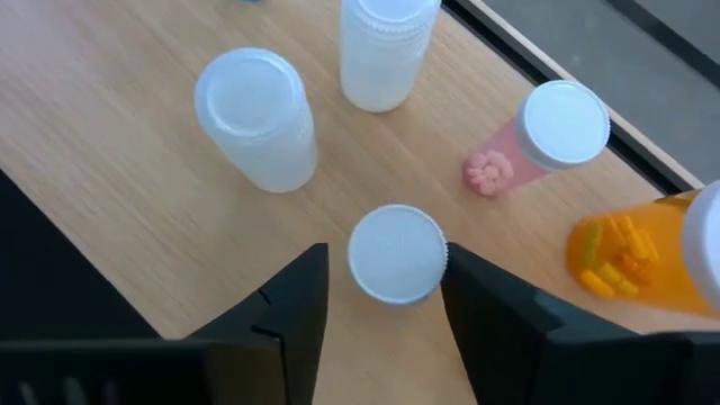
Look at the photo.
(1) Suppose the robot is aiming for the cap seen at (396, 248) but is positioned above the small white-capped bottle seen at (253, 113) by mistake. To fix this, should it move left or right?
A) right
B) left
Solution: A
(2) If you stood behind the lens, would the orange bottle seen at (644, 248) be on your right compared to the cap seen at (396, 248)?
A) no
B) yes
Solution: B
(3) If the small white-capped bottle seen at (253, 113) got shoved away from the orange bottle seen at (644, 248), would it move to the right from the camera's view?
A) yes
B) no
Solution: B
